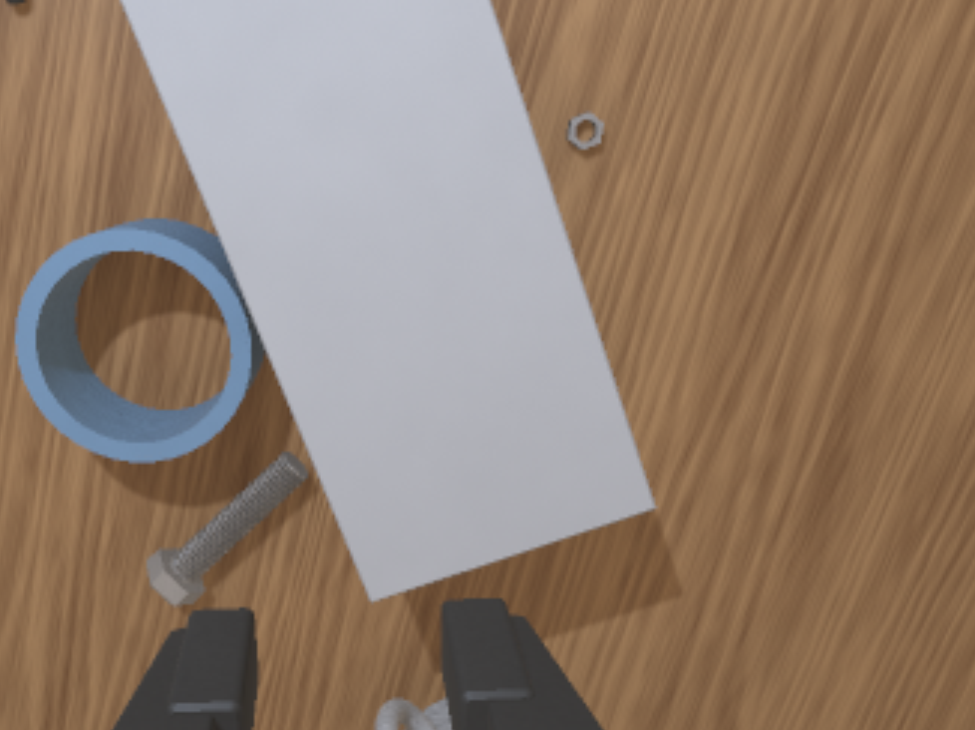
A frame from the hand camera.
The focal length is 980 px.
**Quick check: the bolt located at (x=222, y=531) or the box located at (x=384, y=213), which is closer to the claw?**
The box.

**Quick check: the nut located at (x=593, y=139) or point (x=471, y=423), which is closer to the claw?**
Point (x=471, y=423).

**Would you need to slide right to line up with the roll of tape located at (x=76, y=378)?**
No.

